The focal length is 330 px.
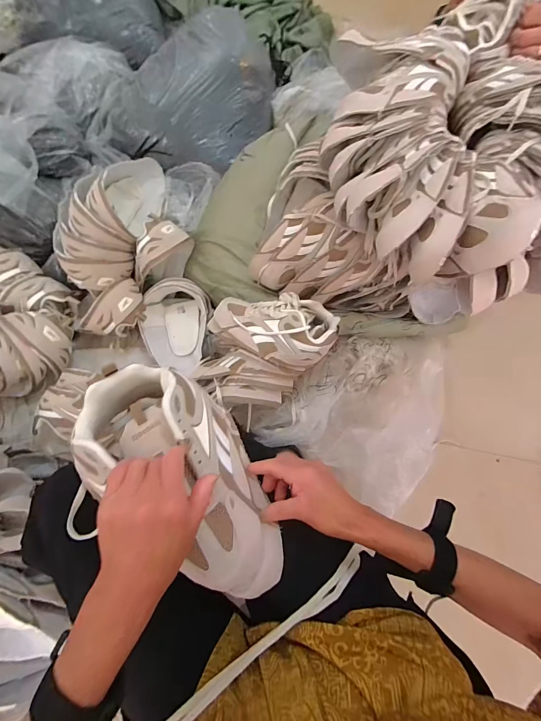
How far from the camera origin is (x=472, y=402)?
3.514 ft

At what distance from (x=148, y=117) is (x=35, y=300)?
0.59m

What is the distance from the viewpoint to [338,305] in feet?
2.41

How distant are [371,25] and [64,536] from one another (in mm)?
1541

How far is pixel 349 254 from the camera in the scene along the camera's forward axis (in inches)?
24.25

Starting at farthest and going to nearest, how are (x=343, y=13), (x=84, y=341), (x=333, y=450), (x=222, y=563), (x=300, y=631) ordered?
(x=343, y=13) → (x=84, y=341) → (x=333, y=450) → (x=300, y=631) → (x=222, y=563)

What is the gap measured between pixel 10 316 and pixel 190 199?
50.7cm

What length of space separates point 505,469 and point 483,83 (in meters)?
0.76

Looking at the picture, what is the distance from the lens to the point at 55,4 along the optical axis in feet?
3.29

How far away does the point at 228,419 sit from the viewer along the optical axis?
0.42 meters

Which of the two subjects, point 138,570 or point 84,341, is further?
point 84,341

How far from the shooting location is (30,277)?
75.2cm

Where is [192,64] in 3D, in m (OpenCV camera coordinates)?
(-0.222, -0.847, 0.940)

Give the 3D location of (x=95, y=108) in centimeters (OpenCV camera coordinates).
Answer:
(-49.3, -70.9, 92.3)

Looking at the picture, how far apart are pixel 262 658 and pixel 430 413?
51.6 cm

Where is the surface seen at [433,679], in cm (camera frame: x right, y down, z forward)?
(15.2, 29.7, 30.6)

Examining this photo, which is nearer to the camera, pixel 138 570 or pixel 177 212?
pixel 138 570

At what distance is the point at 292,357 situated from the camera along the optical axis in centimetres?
59.0

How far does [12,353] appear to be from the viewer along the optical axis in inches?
27.43

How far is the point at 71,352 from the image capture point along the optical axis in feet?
2.61

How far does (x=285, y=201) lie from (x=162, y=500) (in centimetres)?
64.3

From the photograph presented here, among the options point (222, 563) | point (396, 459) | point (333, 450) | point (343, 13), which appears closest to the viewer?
point (222, 563)

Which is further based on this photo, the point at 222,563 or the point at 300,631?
the point at 300,631
